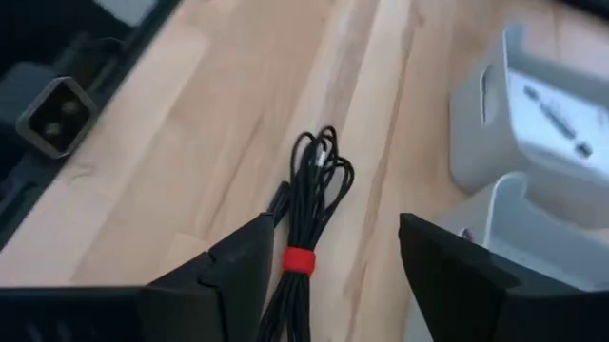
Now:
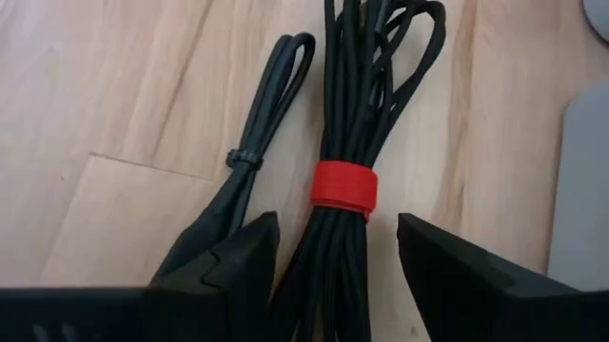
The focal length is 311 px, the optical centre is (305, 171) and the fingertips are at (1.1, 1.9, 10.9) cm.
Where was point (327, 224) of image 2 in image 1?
[286, 279]
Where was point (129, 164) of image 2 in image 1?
[196, 237]
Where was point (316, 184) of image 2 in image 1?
[285, 259]
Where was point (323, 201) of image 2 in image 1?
[288, 268]
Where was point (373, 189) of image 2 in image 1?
[313, 262]
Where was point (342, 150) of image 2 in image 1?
[299, 243]
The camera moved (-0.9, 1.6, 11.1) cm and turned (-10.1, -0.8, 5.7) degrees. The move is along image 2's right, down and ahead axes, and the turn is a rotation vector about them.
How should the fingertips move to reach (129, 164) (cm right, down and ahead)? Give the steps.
Match in image 1: (196, 237)
Lens distortion: small
Without the rotation = (196, 237) rotated by (10.1, 0.8, -5.7) degrees = (208, 191)
Disparity in x = 208 - 129 = 79 px
Pixels from centre = 208 - 305 = -97 px
Depth = (focal length * move right - pixels from centre * move ahead) / disparity = (311 * (-0.9) - (-97) * 11.1) / 79 = (-279.9 - (-1076.7)) / 79 = 796.8 / 79 = 10.1 cm
Right of the camera = (x - centre x) * depth / focal length = (129 - 305) * 10.1 / 311 = -5.7 cm
Down from the camera = (y - centre y) * depth / focal length = (164 - 171) * 10.1 / 311 = -0.2 cm
Offset = (right, down, depth) - fingertips = (-5.7, -0.2, 10.1) - (1.1, 1.9, 10.9) = (-6.8, -2.1, -0.8) cm
Between the fingers? no
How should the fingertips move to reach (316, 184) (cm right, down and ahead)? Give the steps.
Match in image 1: (285, 259)
Lens distortion: small, but the parallax is too slight for a reliable depth
Depth ~ 9.9 cm
Right of the camera = (x - centre x) * depth / focal length = (316 - 305) * 9.9 / 311 = 0.4 cm
Down from the camera = (y - centre y) * depth / focal length = (184 - 171) * 9.9 / 311 = 0.4 cm
Offset = (right, down, depth) - fingertips = (0.4, 0.4, 9.9) - (1.1, 1.9, 10.9) = (-0.7, -1.5, -1.0) cm
Between the fingers? maybe
